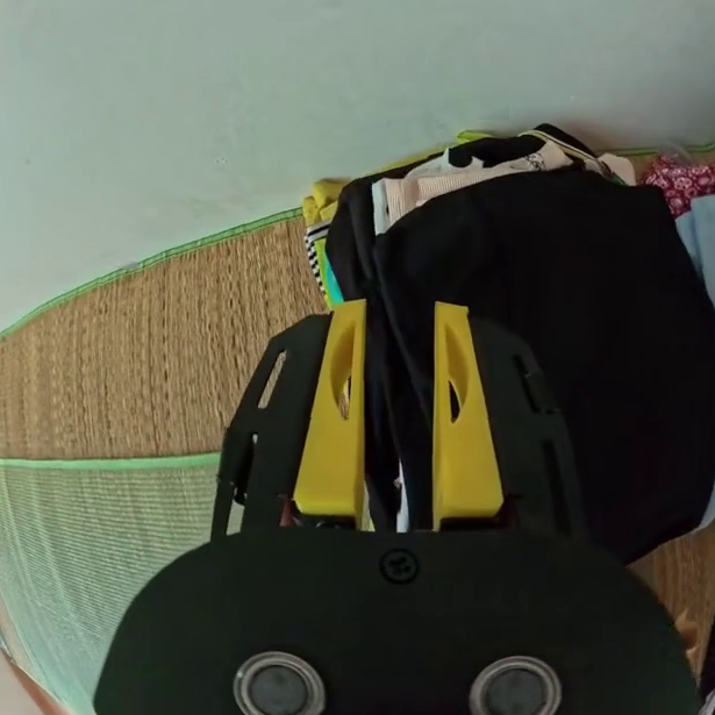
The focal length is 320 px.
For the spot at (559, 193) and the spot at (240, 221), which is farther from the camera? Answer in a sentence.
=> Of the spot at (559, 193) and the spot at (240, 221), the more remote from the camera is the spot at (240, 221).
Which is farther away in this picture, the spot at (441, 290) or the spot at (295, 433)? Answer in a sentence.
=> Of the spot at (441, 290) and the spot at (295, 433), the one sitting further away is the spot at (441, 290).
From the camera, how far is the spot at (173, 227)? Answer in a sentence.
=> The photo places the spot at (173, 227) at a depth of 0.456m.
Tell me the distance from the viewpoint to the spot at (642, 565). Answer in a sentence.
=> From the look of it, the spot at (642, 565) is 0.277m from the camera.
